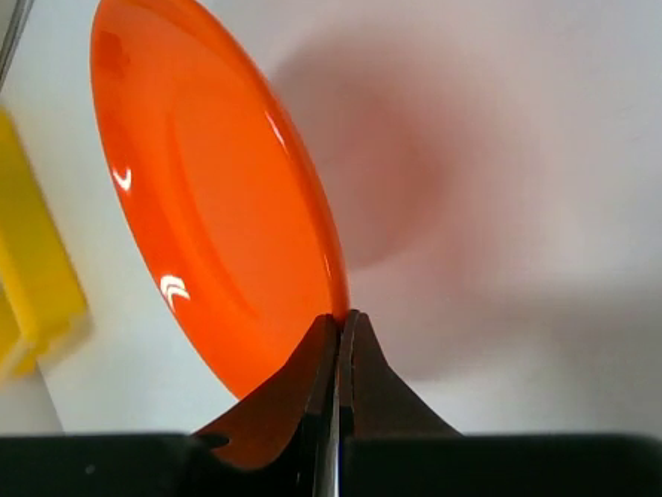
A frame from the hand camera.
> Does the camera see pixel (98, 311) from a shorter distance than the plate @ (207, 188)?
nope
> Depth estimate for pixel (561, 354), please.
about 19.4 centimetres
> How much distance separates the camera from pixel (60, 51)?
about 45.5 centimetres
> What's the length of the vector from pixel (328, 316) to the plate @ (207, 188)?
about 9.7 centimetres
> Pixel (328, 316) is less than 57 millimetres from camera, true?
nope
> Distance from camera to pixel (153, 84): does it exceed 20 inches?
nope
